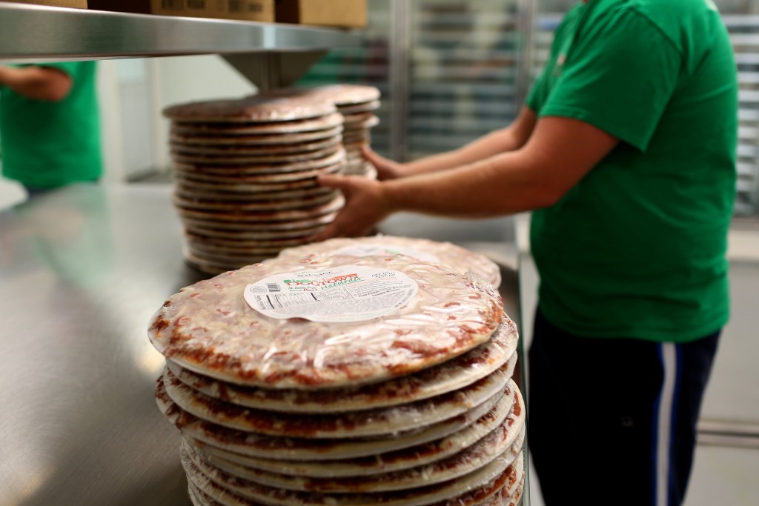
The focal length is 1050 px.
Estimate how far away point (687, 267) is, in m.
1.295
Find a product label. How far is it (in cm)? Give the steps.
Pixel: (333, 293)
Edge pixels: (246, 297), (417, 290)
Apparent size = √((417 − 246)² + (297 − 290)²) = 171 px
Actual size ≈ 14.5 cm
Distance = focal length × actual size ÷ apparent size = 1050 × 14.5 ÷ 171 = 89.0 cm
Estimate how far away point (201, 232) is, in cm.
130.6
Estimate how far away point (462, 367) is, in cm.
81.8
